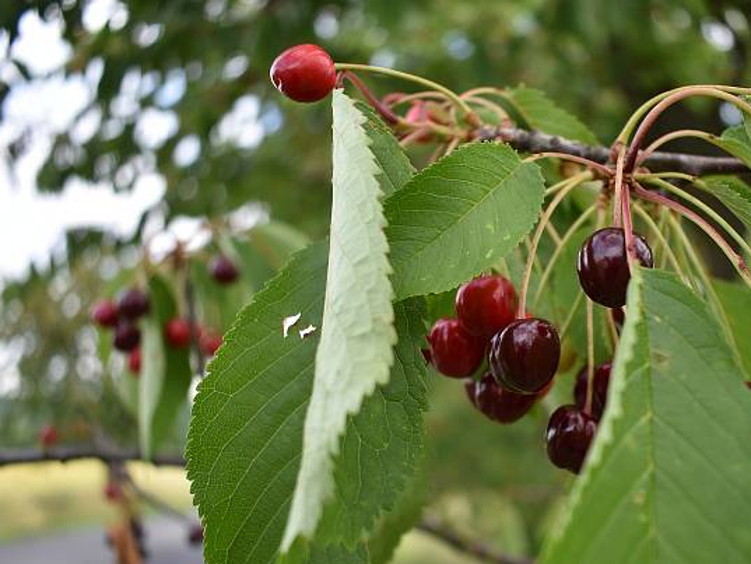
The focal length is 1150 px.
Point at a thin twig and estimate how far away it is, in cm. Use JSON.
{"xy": [720, 168], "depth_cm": 35.3}
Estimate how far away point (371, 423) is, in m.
0.294
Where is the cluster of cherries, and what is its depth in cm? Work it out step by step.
Position in the image: (174, 328)
Endpoints: (97, 325), (238, 277)
Size in the image = √((238 − 97)² + (325 − 277)²) = 149 px
Real size ≈ 7.8 cm
Distance = focal length × real size / size in the image = 1150 × 7.8 / 149 = 60.2 cm
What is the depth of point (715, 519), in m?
0.231
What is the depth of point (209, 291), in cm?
64.2
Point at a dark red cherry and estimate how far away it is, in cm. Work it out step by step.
Position in the image: (609, 265)
Endpoints: (595, 301), (623, 231)
Size in the image = √((623 − 595)² + (301 − 231)²) = 75 px
Real size ≈ 1.9 cm
Distance = focal length × real size / size in the image = 1150 × 1.9 / 75 = 29.1 cm
